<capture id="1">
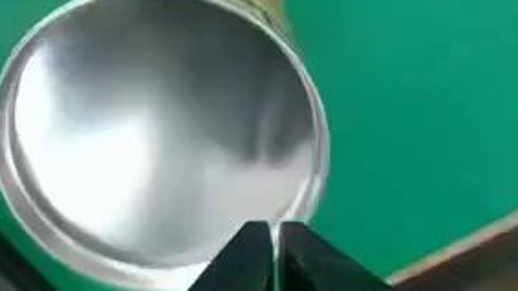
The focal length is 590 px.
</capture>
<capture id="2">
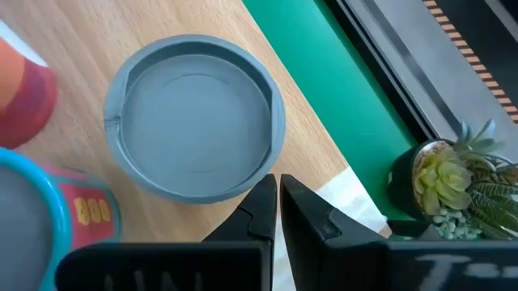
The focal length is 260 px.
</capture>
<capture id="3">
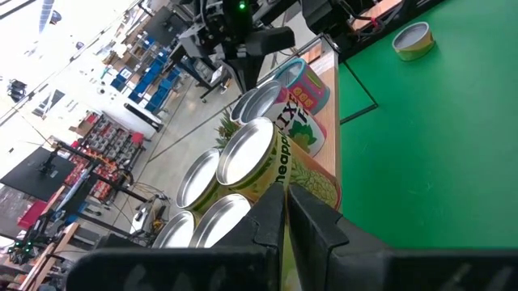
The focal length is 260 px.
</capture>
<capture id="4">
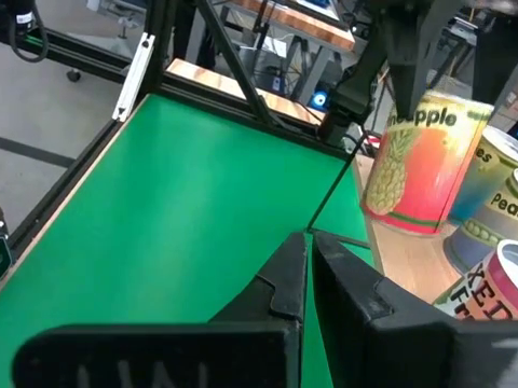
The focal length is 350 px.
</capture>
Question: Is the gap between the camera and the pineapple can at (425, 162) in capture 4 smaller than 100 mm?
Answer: No.

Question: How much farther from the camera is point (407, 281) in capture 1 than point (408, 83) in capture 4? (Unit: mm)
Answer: 37

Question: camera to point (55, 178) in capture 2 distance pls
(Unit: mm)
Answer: 88

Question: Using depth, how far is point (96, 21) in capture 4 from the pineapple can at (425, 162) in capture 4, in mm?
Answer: 2814

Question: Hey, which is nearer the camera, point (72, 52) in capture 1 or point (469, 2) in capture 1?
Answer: point (72, 52) in capture 1

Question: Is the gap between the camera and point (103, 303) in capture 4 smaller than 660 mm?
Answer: Yes.

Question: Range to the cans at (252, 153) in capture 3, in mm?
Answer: 212

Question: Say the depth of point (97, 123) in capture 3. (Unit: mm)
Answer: 4487

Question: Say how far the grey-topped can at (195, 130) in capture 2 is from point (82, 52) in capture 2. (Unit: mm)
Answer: 99

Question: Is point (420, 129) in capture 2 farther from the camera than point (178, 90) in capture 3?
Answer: No.

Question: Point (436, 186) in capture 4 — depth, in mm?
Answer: 232

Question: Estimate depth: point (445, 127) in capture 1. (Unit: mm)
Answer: 224

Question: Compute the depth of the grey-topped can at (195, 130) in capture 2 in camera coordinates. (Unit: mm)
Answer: 106

